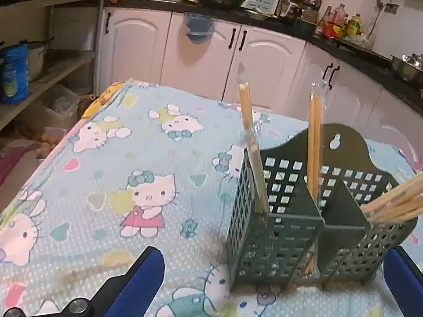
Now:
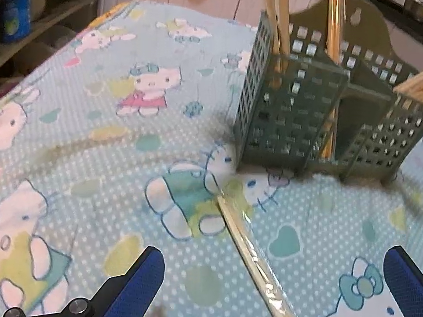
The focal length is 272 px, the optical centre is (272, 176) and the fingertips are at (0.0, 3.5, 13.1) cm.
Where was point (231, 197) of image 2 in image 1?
out of view
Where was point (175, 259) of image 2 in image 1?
out of view
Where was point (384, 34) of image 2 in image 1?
[362, 152]
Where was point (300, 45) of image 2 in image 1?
[283, 176]
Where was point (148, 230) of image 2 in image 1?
out of view
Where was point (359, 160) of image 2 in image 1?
[339, 271]
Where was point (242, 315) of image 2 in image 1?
out of view
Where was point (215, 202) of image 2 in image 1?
out of view
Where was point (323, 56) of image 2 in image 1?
[302, 190]
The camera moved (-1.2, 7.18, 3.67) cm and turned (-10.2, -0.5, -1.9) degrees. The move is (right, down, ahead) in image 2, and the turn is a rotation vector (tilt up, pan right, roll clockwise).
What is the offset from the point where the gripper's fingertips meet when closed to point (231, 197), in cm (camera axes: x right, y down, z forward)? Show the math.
Match in image 1: out of view, so can't triangulate
Estimated depth ≈ 20.6 cm
Right of the camera = (x - centre x) * depth / focal length = (231 - 272) * 20.6 / 272 = -3.1 cm
Down from the camera = (y - centre y) * depth / focal length = (197 - 176) * 20.6 / 272 = 1.6 cm
Offset = (right, down, depth) - fingertips = (-3.1, 1.6, 20.6) - (0.0, 3.5, 13.1) = (-3.1, -1.9, 7.5) cm
Between the fingers? no
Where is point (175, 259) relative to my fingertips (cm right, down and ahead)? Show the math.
Match in image 1: out of view, so can't triangulate
Estimated depth ≈ 15.8 cm
Right of the camera ≈ -6.1 cm
Down from the camera ≈ 5.2 cm
Offset = (right, down, depth) - fingertips = (-6.1, 5.2, 15.8) - (0.0, 3.5, 13.1) = (-6.1, 1.7, 2.7) cm
Between the fingers? no
